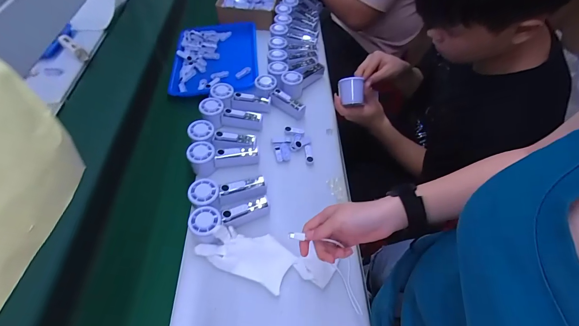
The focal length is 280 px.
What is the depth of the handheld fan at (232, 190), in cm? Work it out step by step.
Edges: (187, 194), (266, 187)
True span ≈ 16.0 cm
Apparent span = √((266 - 187)² + (194 - 187)²) = 79 px
Distance from the camera = focal length × true span / apparent span = 280 × 16.0 / 79 = 56.7 cm
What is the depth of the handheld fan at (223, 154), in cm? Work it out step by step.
Edges: (186, 152), (258, 159)
True span ≈ 16.1 cm
Apparent span = √((258 - 186)² + (159 - 152)²) = 72 px
Distance from the camera = focal length × true span / apparent span = 280 × 16.1 / 72 = 62.6 cm
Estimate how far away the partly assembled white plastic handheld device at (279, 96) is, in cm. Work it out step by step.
Edges: (255, 79), (304, 112)
True span ≈ 15.4 cm
Apparent span = √((304 - 255)² + (112 - 79)²) = 59 px
Distance from the camera = focal length × true span / apparent span = 280 × 15.4 / 59 = 73.1 cm
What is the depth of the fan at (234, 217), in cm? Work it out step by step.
Edges: (188, 227), (268, 212)
True span ≈ 15.7 cm
Apparent span = √((268 - 188)² + (227 - 212)²) = 81 px
Distance from the camera = focal length × true span / apparent span = 280 × 15.7 / 81 = 54.3 cm
